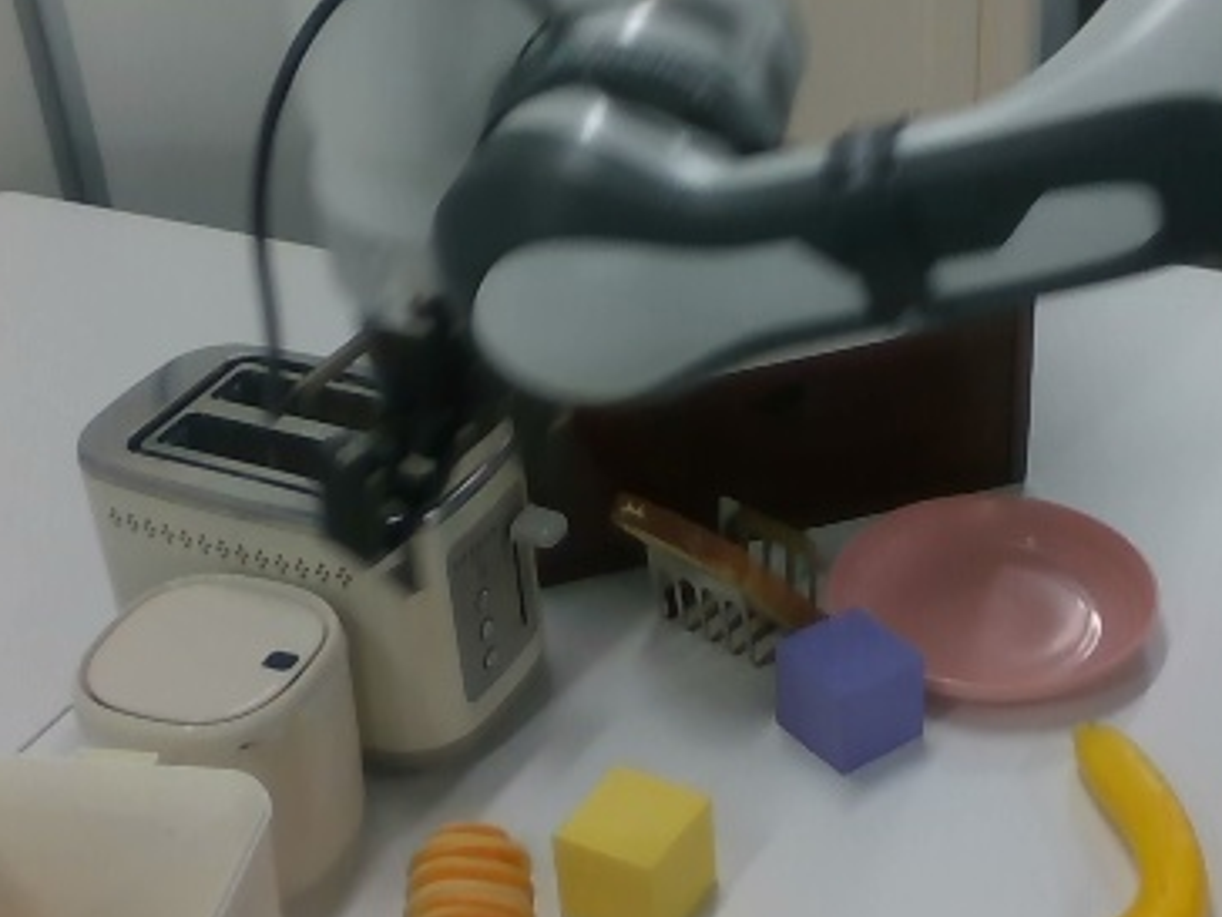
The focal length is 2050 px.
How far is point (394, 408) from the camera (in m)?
0.837
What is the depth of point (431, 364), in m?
0.807
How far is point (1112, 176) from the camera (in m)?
0.577
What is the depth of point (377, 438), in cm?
84.3
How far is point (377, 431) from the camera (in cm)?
84.6
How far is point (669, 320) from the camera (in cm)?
62.7
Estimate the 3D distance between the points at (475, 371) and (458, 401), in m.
0.018
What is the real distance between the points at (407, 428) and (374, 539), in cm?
5.2
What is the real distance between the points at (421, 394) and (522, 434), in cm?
13.4
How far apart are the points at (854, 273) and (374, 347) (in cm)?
26.6
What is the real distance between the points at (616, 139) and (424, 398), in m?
0.218
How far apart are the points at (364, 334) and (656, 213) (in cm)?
23.6
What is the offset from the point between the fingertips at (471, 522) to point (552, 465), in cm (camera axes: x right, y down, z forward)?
3.7, -2.6, 0.9
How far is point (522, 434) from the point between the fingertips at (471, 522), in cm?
4.7
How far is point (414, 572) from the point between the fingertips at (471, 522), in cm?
5.0
